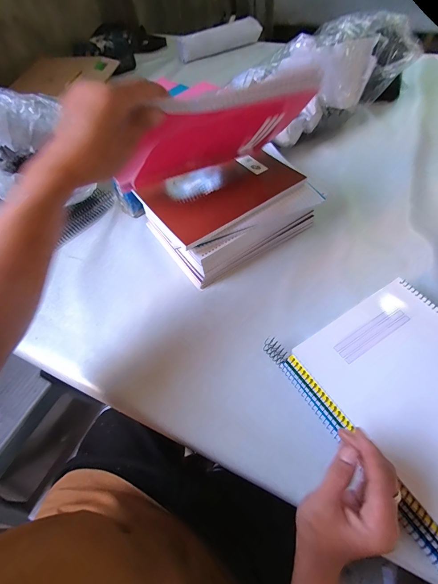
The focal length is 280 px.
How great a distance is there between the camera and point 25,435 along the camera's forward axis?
0.792m

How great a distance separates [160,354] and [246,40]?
1.151 meters

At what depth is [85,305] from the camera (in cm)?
45.9

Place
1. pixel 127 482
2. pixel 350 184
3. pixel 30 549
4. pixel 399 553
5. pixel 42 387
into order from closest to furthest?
1. pixel 30 549
2. pixel 399 553
3. pixel 127 482
4. pixel 350 184
5. pixel 42 387

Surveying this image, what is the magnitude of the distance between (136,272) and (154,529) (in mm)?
367

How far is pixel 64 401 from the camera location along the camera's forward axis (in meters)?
1.153

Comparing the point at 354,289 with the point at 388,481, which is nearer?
the point at 388,481

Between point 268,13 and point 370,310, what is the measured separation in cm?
175.1

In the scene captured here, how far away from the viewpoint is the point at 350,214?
0.531m

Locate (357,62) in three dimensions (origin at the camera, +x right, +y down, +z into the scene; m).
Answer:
(0.293, -0.484, 0.601)

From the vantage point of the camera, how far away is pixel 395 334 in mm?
366

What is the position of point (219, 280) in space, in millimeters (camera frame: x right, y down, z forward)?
(0, -19, 469)

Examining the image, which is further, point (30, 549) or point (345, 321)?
point (345, 321)

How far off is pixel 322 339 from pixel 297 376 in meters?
0.058

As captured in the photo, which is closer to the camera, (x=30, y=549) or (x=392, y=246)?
(x=30, y=549)

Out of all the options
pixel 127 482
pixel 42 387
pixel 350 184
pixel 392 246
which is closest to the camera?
pixel 127 482

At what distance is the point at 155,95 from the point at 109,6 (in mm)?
1467

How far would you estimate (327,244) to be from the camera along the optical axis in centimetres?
50.7

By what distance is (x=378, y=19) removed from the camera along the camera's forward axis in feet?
1.952

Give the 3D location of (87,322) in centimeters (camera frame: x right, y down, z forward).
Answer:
(-20.4, 4.8, 44.0)

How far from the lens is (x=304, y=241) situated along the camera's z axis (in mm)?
508

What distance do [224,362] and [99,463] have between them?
0.908 ft

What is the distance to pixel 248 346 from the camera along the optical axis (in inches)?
15.63
